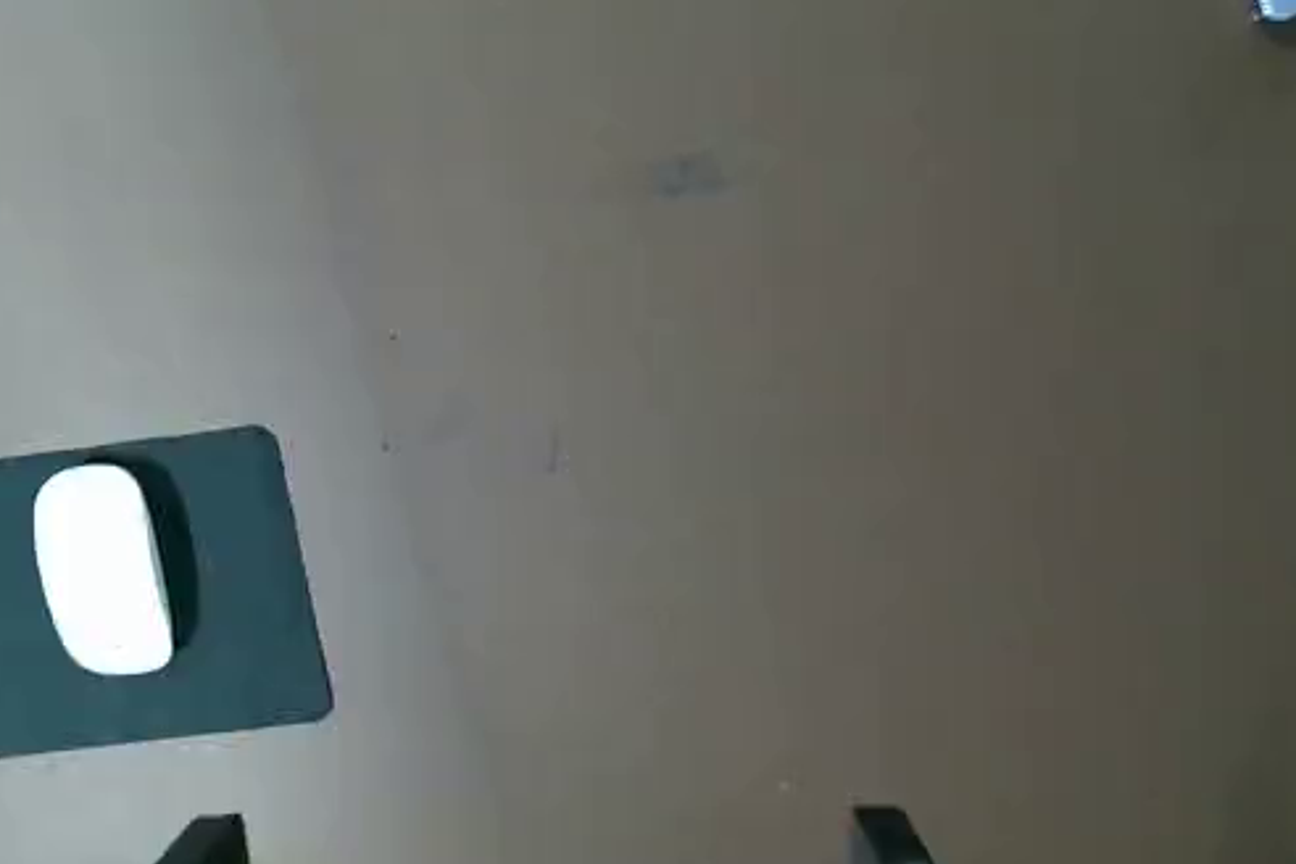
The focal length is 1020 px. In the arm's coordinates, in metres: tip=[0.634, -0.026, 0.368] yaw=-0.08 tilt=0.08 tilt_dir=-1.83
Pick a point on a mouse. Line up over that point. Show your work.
Mouse: pixel (101, 572)
Where the gripper would land: (610, 425)
Error right in the image ≈ -0.259 m
Error up in the image ≈ -0.071 m
Image right, in the arm's axes = (cos(yaw), sin(yaw)) = (cos(-0.08), sin(-0.08)) = (0.997, -0.080)
Image up, in the arm's axes = (-sin(yaw), cos(yaw)) = (0.080, 0.997)
Move = error right · image right + error up · image up = -0.259 · (0.997, -0.080) + (-0.071) · (0.080, 0.997) = (-0.264, -0.050) m
Target = tip + move = (0.634, -0.026) + (-0.264, -0.050) = (0.370, -0.076) m
Distance to move = √((-0.264)² + (-0.050)²) = 0.269 m
Already lined up (within 0.02 m)? 0.269 ≥ 0.02, so no
